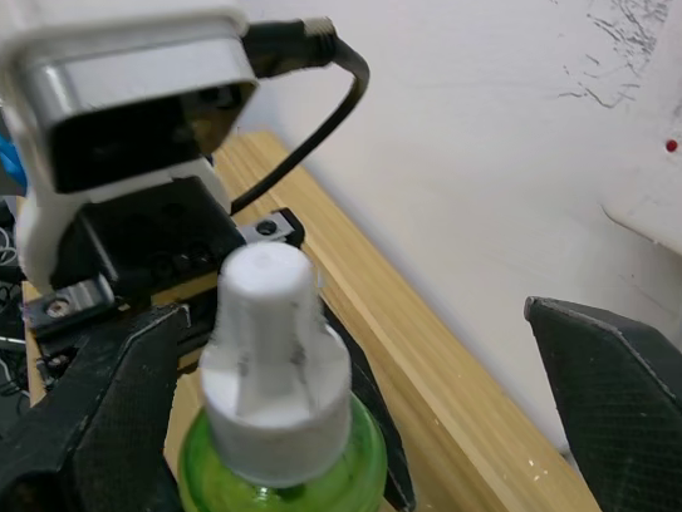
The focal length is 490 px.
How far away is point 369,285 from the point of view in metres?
0.44

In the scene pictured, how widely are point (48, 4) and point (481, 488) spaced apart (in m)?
0.33

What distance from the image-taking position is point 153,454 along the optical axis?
0.08 meters

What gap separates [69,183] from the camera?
0.10 metres

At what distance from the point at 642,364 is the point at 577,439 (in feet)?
0.07

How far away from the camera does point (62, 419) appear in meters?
0.06

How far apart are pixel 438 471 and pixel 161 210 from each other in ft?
0.87

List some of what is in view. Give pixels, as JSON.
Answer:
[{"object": "white cap", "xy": [271, 368]}]

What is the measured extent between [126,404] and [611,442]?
0.07 meters

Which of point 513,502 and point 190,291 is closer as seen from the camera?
point 190,291

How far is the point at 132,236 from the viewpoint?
4.77 inches

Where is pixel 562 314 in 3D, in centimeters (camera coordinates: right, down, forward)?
(4.1, 1.1, 9.3)

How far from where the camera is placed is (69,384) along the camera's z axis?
0.07 meters

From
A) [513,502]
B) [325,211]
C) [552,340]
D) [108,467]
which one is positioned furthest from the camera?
[325,211]

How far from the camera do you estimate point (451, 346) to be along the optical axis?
390mm

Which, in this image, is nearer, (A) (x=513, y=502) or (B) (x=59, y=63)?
(B) (x=59, y=63)

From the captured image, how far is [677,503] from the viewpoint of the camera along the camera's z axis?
6.3cm

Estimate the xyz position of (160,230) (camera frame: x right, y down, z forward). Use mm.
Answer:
(-46, -6, 124)
